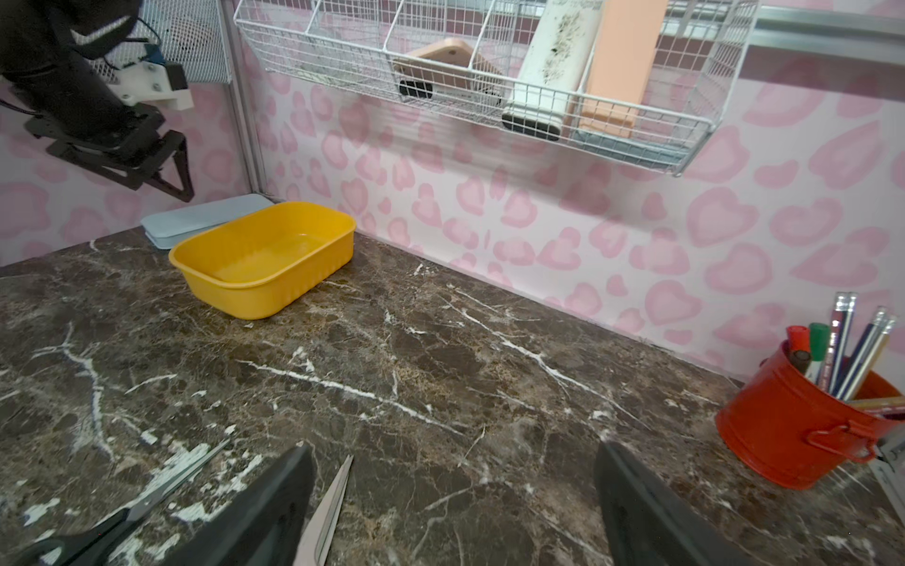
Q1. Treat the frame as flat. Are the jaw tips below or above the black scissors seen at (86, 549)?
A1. above

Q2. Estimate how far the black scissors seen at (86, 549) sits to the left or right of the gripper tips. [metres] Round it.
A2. 0.26 m left

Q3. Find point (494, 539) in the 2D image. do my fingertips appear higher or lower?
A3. higher

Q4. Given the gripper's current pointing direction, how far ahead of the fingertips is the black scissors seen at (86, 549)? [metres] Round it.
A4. 0.06 m

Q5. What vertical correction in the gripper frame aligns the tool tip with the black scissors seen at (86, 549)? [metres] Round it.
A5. 0.17 m down

